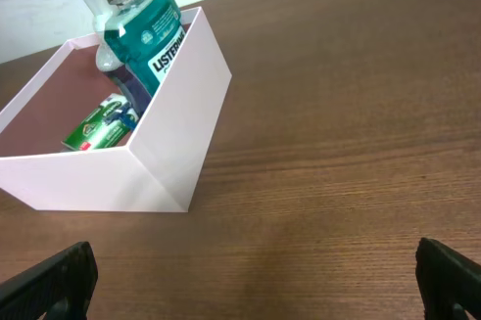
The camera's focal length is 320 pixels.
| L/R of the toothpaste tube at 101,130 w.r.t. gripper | left |
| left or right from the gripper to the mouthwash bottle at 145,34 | left |
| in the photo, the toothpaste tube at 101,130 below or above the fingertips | above |
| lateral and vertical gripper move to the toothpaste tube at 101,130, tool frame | 17.0 centimetres left, 6.7 centimetres down |
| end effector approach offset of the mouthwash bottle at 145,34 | 20.7 centimetres |
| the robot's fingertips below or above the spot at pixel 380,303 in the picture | above |
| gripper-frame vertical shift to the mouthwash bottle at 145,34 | 4.3 centimetres up |
